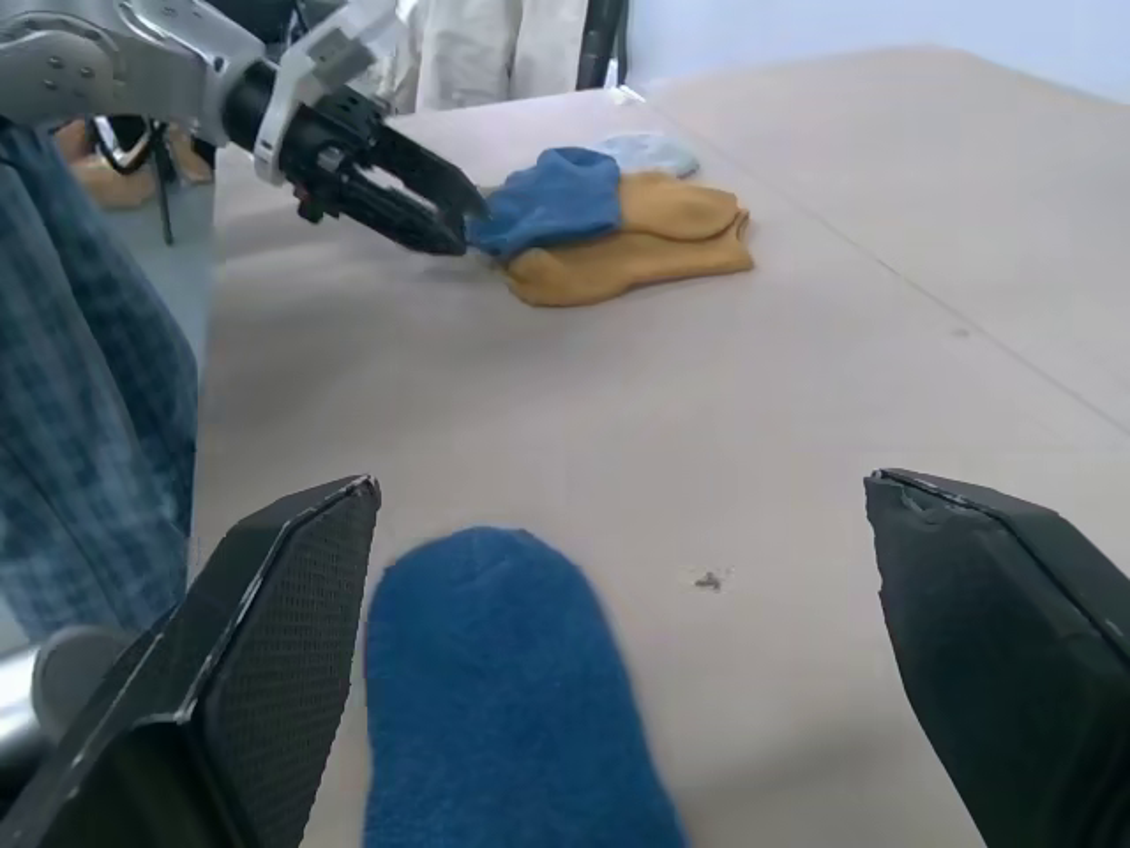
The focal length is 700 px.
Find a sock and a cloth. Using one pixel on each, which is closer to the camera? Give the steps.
Sock: pixel (684, 230), depth ≈ 42.9 cm
Cloth: pixel (507, 741), depth ≈ 20.2 cm
Comparison: 20.2 < 42.9
Closer: cloth
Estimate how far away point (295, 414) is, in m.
0.33
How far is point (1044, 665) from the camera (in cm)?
6.3
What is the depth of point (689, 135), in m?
0.59
